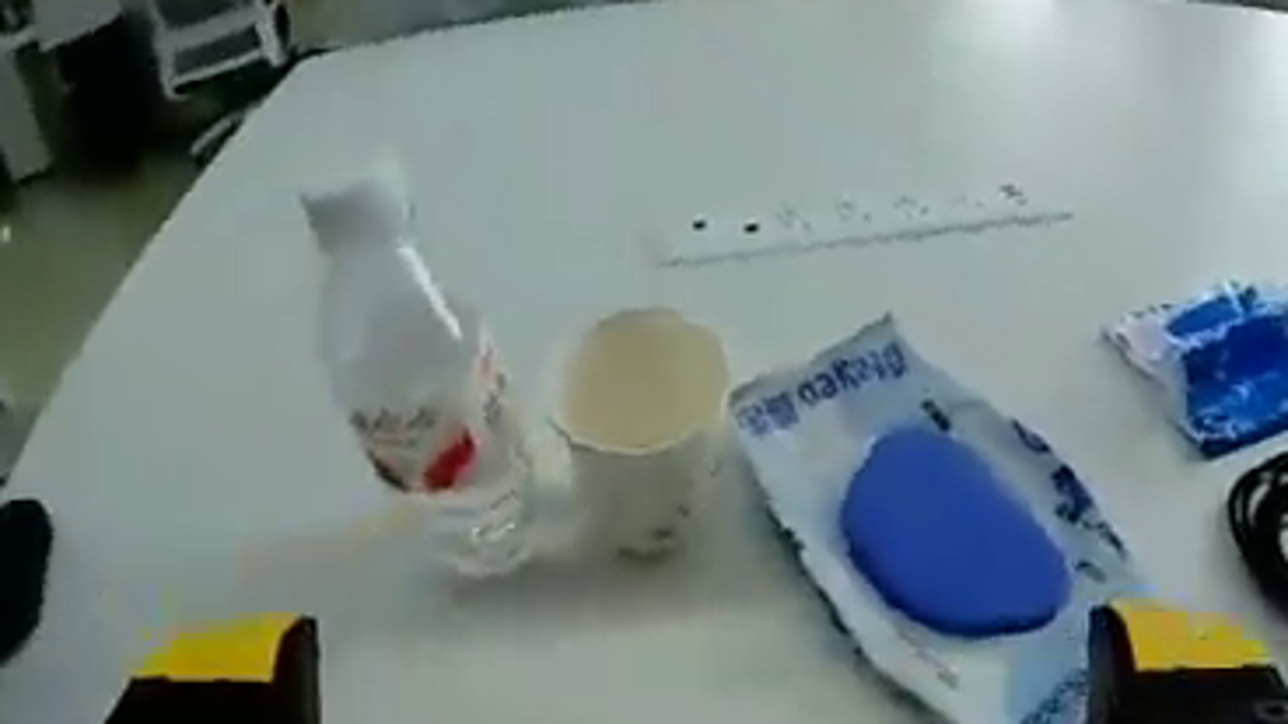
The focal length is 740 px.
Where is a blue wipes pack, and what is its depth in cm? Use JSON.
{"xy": [957, 550], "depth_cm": 27.0}
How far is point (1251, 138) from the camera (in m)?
0.588
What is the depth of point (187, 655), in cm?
7.6
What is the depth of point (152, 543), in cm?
28.3
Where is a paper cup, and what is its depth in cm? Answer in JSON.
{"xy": [638, 417], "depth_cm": 25.6}
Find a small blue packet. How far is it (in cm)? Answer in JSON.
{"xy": [1230, 355], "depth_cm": 32.8}
